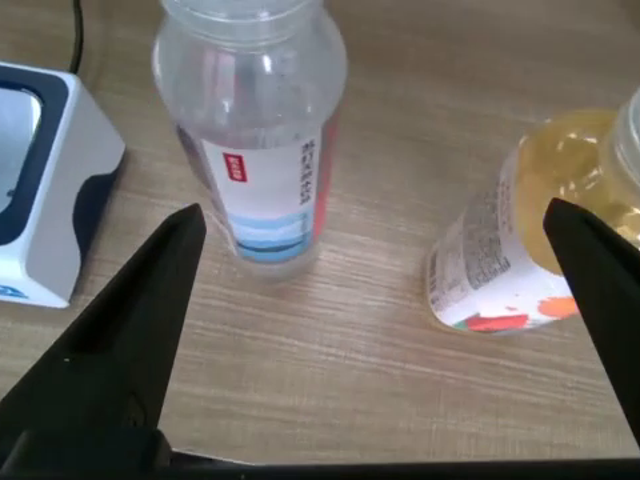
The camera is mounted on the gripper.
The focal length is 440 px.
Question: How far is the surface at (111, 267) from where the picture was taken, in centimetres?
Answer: Approximately 25.3 centimetres

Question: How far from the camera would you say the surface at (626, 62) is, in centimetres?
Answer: Approximately 33.9 centimetres

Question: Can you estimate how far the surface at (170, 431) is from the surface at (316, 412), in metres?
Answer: Approximately 0.074 metres

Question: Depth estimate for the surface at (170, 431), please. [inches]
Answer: Approximately 8.7 inches

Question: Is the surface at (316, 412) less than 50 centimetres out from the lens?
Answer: Yes

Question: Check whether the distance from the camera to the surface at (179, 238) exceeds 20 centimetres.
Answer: No

